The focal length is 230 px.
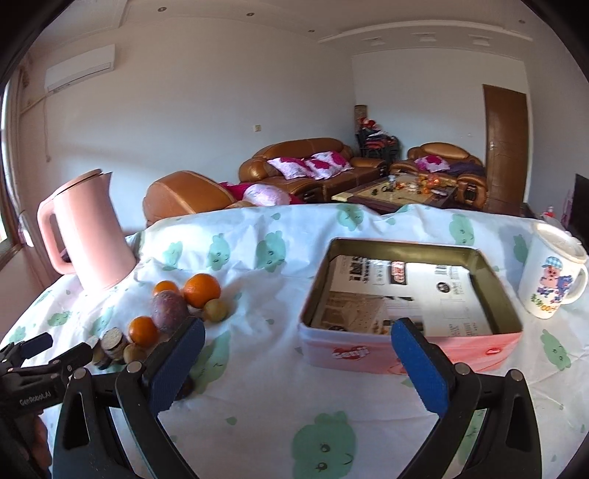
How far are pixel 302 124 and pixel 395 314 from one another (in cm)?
349.5

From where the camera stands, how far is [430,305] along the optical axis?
0.708 ft

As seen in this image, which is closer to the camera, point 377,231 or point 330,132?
point 377,231

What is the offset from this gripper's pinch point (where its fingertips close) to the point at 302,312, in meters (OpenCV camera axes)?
(0.003, 0.009, 0.044)

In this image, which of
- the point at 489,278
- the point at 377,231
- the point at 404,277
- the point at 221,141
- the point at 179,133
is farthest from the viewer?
the point at 221,141

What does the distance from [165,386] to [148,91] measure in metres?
2.653

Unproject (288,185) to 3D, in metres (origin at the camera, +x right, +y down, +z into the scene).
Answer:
(-0.085, -0.647, 2.077)

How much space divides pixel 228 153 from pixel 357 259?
8.556 ft

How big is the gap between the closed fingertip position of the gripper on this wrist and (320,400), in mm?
80

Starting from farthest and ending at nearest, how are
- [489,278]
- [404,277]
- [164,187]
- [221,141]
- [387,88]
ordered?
[387,88]
[221,141]
[164,187]
[404,277]
[489,278]

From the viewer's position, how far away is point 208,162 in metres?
2.289

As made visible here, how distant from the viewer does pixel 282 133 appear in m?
2.870

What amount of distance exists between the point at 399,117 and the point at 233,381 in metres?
4.628

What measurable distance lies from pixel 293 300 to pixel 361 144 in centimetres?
419.9

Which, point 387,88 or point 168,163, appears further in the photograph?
point 387,88

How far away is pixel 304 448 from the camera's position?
11.2 centimetres

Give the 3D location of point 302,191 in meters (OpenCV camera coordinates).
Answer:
(0.051, -0.588, 2.092)

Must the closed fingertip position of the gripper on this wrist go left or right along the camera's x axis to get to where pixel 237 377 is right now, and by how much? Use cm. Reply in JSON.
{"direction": "left", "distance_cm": 5.2}

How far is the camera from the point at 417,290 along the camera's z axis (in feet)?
0.789

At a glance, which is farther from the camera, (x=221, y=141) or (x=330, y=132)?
(x=330, y=132)

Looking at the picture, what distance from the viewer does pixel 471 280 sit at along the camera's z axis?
23.2cm

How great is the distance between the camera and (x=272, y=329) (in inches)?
8.62

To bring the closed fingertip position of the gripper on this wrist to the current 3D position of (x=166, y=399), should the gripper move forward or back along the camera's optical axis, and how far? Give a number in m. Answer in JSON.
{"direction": "back", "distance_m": 0.070}

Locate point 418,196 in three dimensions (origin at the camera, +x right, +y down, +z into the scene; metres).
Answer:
(0.951, -0.451, 1.559)

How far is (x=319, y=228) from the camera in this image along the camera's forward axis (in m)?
0.315

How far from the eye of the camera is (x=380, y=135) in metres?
3.470

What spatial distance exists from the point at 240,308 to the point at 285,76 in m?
3.514
